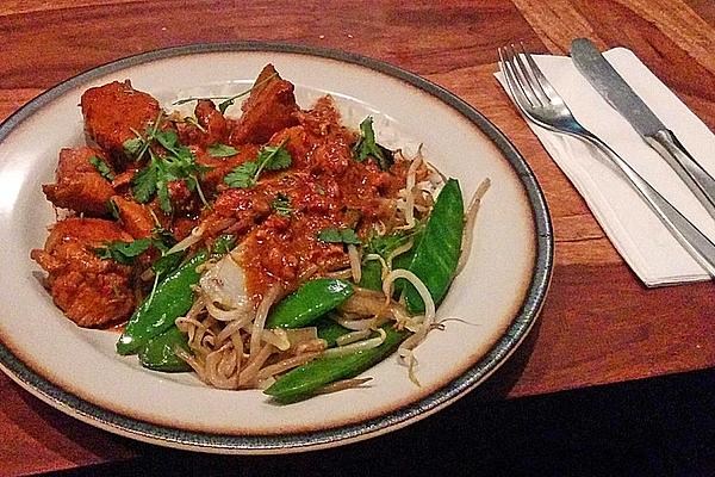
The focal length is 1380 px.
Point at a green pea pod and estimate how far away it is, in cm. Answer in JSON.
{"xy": [331, 370], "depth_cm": 62.3}
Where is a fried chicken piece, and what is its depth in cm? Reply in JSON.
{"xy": [86, 272], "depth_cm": 66.0}
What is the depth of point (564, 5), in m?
0.957
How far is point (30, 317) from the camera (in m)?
0.633
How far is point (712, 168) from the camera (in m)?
0.786
